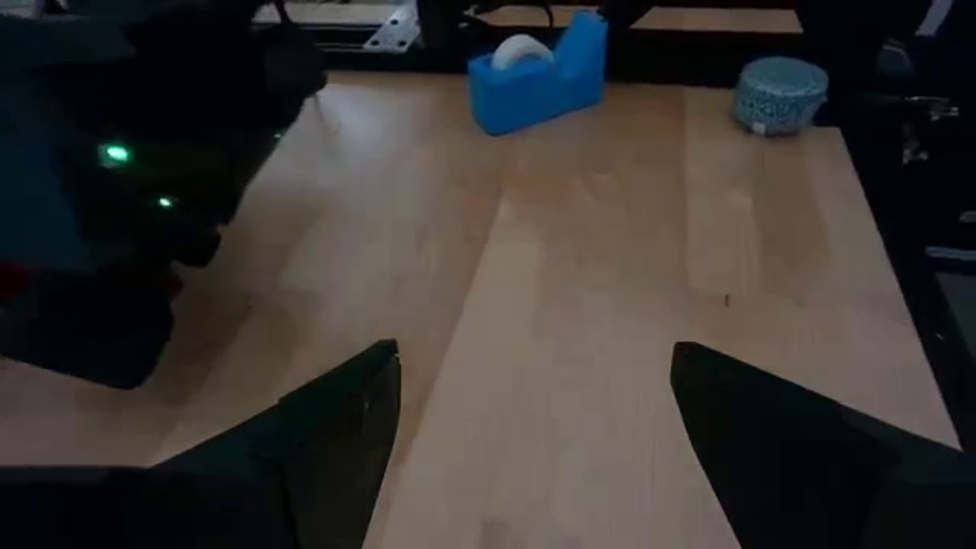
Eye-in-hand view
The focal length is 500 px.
Prompt: Give me the longest visible dimension of the blue tape dispenser. Write numbers in words.
Response: Twelve centimetres.

Prompt: the blue tape dispenser, width
Write numbers in words.
Response: Seven centimetres.

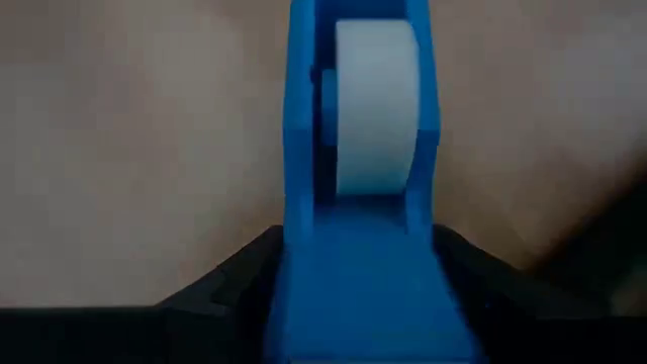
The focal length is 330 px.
Prompt: Give me the longest visible dimension of the white roll. Write numbers in words.
Response: Four centimetres.

Prompt: the white roll, width
Write numbers in words.
Response: Two centimetres.

